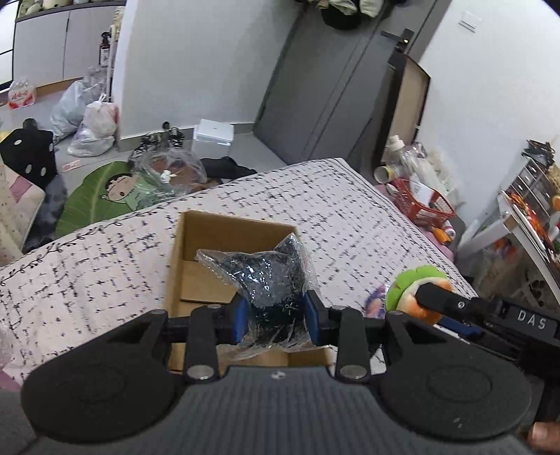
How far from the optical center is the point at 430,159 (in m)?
0.947

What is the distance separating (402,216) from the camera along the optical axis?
25.48 inches

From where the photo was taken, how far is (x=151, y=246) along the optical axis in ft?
1.181

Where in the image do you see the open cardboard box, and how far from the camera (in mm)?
(196, 238), 341 mm

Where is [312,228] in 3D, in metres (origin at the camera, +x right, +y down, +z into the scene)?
(0.068, -0.011, 0.509)

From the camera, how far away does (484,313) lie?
12.2cm

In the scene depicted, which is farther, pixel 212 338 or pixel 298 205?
pixel 298 205

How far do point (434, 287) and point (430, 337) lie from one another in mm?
95

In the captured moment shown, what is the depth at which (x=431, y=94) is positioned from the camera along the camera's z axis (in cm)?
87.2

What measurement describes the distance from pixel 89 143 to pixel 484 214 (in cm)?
182.1

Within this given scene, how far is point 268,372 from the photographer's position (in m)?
0.061

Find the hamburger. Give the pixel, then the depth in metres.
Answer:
(406, 298), 0.163 metres

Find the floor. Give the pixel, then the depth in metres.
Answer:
(65, 153), 0.960 metres

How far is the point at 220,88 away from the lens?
1.281 metres

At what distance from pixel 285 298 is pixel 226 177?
3.806 feet

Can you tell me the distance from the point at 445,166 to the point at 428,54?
0.517 m

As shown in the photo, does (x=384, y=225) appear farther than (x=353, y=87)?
No

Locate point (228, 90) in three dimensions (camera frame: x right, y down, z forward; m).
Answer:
(-0.282, -0.830, 1.329)

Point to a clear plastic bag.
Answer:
[269, 280]

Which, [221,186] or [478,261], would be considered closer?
[221,186]

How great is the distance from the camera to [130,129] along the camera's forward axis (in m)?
1.103
